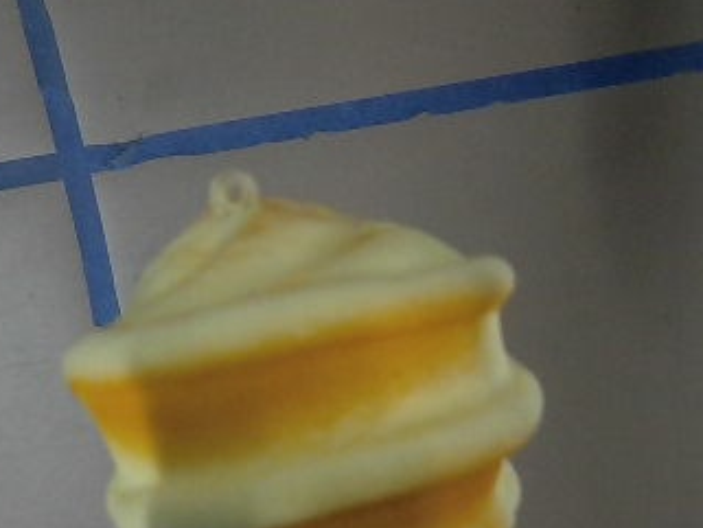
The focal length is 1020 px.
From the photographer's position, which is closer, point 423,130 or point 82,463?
point 423,130

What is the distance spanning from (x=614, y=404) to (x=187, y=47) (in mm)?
205

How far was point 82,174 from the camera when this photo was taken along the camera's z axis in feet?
1.153

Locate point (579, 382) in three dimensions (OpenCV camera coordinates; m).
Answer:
(0.084, 0.044, 0.389)

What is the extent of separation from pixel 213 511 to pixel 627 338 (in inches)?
11.67

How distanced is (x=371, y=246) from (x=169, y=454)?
3.5 centimetres

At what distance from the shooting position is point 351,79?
34.7cm

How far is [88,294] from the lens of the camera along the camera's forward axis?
366 mm

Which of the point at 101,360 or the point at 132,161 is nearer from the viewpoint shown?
the point at 101,360

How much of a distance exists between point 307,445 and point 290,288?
0.70 inches

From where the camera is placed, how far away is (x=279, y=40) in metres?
0.341

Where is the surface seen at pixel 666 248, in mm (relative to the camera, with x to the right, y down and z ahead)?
(111, -5, 374)

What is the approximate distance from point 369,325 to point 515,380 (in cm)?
2.1

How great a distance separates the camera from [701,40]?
0.351 meters

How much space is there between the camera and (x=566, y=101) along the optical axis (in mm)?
355

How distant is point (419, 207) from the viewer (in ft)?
1.188

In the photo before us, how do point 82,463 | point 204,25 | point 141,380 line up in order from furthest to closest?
point 82,463 > point 204,25 > point 141,380

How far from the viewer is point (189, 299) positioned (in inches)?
4.58

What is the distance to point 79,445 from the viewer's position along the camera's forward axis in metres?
0.386

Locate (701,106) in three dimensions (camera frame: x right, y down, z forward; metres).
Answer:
(0.118, -0.053, 0.359)

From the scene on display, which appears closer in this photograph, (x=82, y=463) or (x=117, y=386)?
(x=117, y=386)

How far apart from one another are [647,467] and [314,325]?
32.1 cm

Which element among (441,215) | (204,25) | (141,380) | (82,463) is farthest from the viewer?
(82,463)
